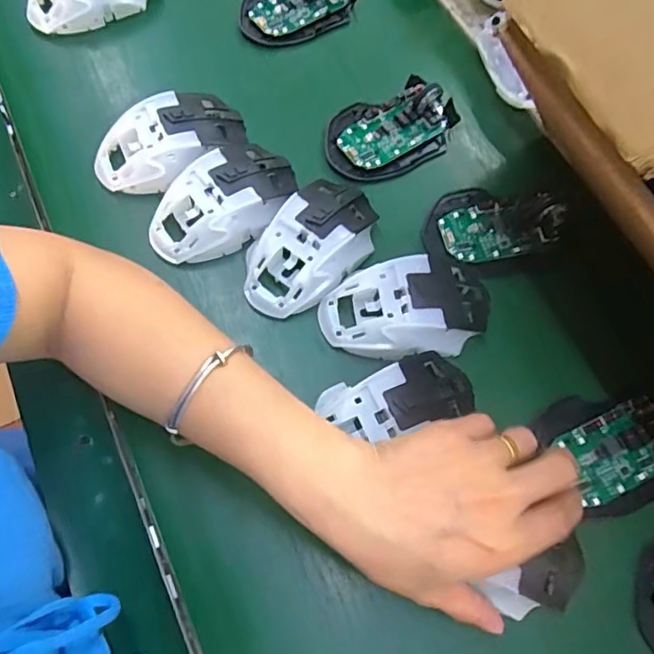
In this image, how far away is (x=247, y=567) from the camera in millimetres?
337

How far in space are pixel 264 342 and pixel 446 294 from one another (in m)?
0.13

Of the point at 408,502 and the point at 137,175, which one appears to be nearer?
the point at 408,502

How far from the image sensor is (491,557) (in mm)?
277

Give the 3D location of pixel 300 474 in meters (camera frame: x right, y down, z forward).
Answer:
(-0.013, 0.070, 0.270)

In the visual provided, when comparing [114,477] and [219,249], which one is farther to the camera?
[219,249]

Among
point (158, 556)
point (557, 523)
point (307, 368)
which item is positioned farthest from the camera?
point (307, 368)

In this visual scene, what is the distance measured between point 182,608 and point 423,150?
1.202ft

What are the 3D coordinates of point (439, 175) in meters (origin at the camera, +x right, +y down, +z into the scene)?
(0.089, -0.121, 0.443)

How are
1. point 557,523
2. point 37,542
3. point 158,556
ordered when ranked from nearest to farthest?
point 37,542, point 557,523, point 158,556

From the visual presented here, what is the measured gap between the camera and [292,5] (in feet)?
1.58

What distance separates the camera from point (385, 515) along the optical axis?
27.0cm

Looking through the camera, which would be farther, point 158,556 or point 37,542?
point 158,556

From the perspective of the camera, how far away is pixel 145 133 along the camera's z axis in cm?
39.6

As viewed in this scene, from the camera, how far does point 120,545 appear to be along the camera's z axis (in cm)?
33.3

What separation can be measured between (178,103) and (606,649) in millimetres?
446

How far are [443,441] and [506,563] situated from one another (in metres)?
0.06

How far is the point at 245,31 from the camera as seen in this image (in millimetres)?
475

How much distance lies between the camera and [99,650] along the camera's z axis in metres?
0.28

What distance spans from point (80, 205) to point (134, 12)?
181 millimetres

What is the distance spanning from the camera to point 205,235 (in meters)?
0.38

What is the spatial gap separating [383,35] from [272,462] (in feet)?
1.59

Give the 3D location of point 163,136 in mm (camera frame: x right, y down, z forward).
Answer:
(-120, -140, 395)
